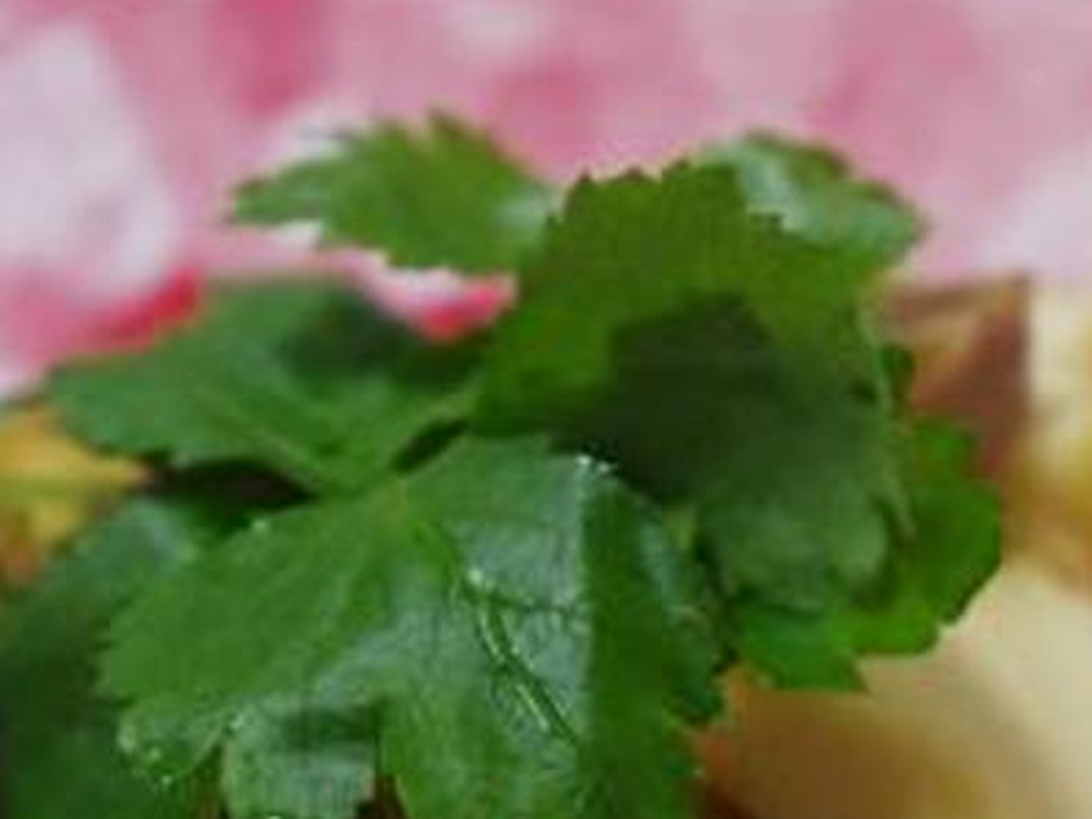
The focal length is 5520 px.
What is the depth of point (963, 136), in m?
0.438
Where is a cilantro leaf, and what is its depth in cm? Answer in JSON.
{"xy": [445, 671], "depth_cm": 32.7}
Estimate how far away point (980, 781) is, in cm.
35.1
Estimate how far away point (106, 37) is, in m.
0.431
